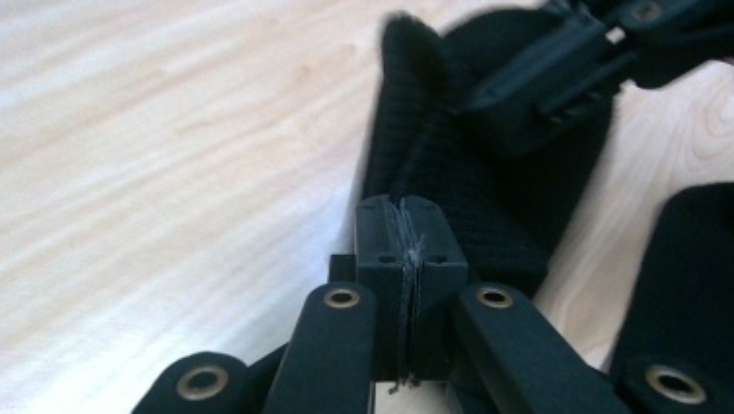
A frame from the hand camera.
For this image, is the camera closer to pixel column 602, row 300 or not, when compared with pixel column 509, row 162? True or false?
false
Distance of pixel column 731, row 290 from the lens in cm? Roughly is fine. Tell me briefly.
Maybe 20 centimetres.
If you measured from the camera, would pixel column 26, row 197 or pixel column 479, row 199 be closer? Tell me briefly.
Pixel column 479, row 199 is closest.
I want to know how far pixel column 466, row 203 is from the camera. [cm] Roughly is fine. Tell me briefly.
11 centimetres from the camera.
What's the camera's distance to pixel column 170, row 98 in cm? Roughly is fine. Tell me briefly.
Approximately 26 centimetres.
